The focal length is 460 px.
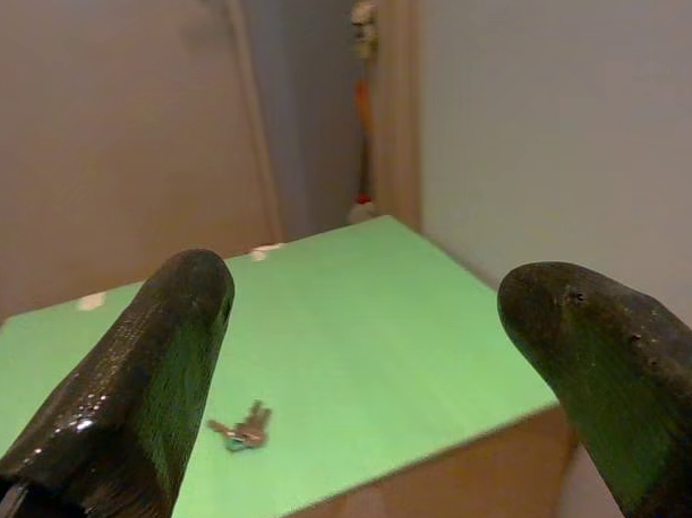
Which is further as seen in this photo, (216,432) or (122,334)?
(216,432)

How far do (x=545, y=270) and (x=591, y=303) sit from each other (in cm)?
1.5

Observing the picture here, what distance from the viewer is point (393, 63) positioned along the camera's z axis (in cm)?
88.4

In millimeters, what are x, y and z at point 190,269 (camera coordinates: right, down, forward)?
(-29, 2, 85)

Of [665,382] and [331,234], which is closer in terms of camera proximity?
[665,382]

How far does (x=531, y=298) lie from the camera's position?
9.0 centimetres

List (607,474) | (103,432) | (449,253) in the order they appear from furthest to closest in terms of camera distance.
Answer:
(449,253) > (607,474) > (103,432)

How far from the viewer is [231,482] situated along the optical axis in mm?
360

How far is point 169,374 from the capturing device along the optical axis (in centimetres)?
6.7

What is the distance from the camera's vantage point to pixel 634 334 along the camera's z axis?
68 millimetres

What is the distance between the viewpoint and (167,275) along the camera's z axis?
82 mm

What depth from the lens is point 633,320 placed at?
0.230 feet

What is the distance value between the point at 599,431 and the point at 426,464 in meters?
0.31

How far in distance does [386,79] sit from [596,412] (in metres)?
0.94

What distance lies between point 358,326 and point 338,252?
22.2 cm

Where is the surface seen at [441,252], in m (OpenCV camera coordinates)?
(0.137, -0.009, 0.664)

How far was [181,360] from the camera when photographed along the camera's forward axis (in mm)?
71
